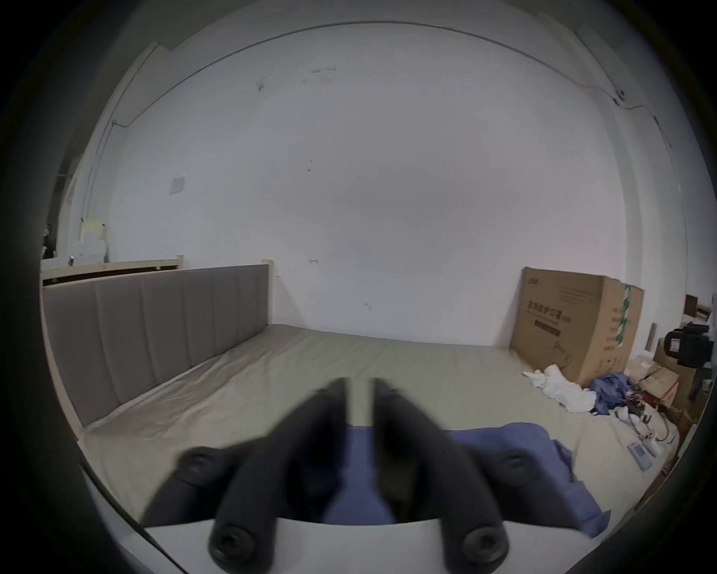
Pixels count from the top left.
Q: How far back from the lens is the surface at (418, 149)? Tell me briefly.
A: Somewhere near 1014 millimetres.
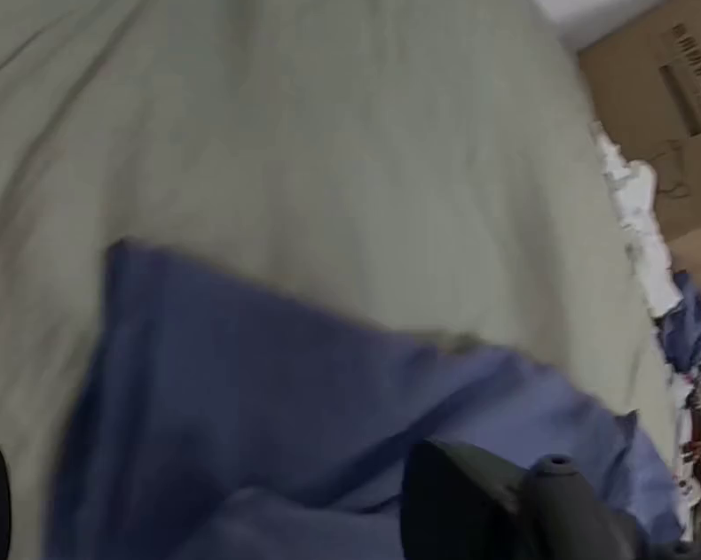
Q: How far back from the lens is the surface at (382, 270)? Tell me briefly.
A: Somewhere near 261 millimetres.
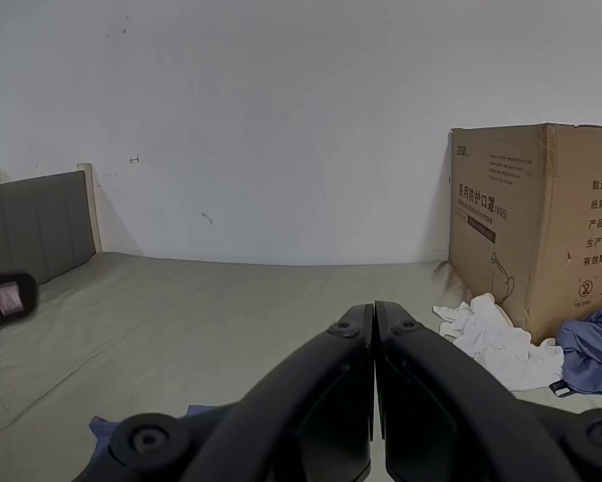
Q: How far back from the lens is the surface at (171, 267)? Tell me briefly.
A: Somewhere near 1206 millimetres.
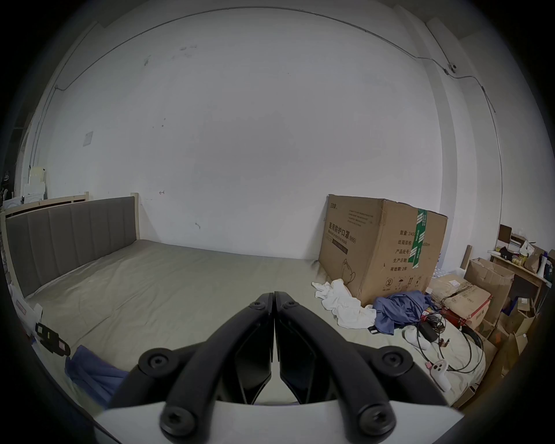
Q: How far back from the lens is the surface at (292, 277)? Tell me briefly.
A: Somewhere near 887 millimetres.
